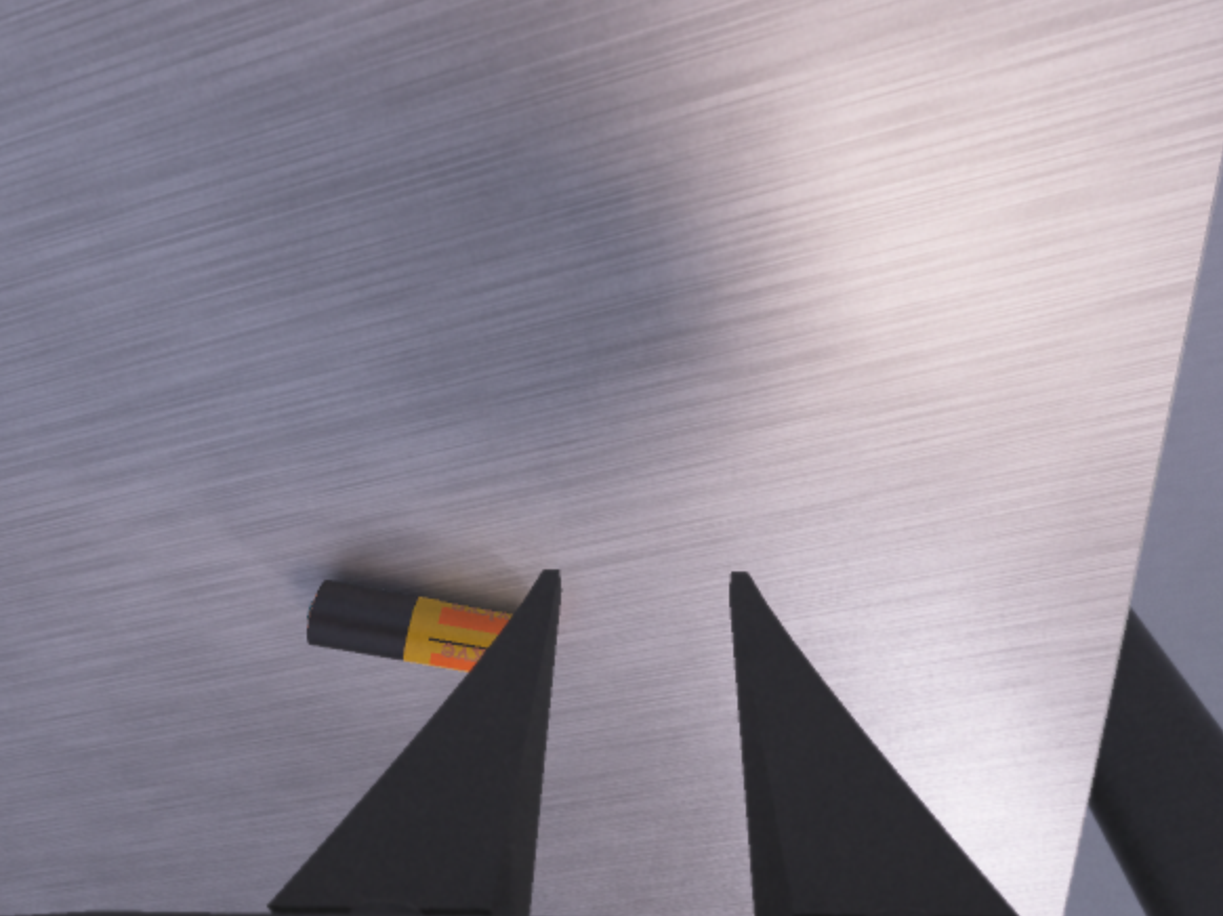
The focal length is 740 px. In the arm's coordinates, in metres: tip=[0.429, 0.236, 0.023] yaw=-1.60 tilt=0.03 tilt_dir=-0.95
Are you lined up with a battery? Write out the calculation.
Battery: pixel (400, 627)
Spot straight below the gripper: (642, 426)
Error right in the picture ≈ -0.051 m
Error up in the picture ≈ -0.043 m
Picture right, in the arm's axes = (cos(yaw), sin(yaw)) = (cos(-1.60), sin(-1.60)) = (-0.029, -1.000)
Picture up, in the arm's axes = (-sin(yaw), cos(yaw)) = (1.000, -0.029)
Move = error right · picture right + error up · picture up = -0.051 · (-0.029, -1.000) + (-0.043) · (1.000, -0.029) = (-0.042, 0.052) m
Target = tip + move = (0.429, 0.236) + (-0.042, 0.052) = (0.387, 0.288) m
Distance to move = √((-0.042)² + 0.052²) = 0.067 m
Lined up (within 0.02 m)? 0.067 ≥ 0.02, so no
